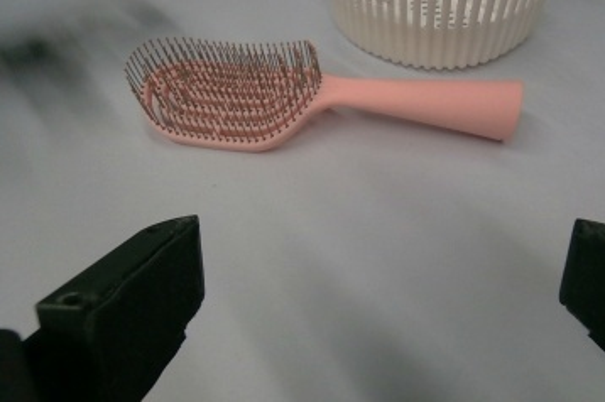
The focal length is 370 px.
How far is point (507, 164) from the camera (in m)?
0.187
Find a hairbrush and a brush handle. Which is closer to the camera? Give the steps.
Hairbrush: pixel (228, 95), depth ≈ 22.6 cm
Brush handle: pixel (472, 107), depth ≈ 18.4 cm
Compare the depths: 18.4 < 22.6
Closer to the camera: brush handle
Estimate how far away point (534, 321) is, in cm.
14.3
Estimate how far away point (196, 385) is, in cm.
14.6
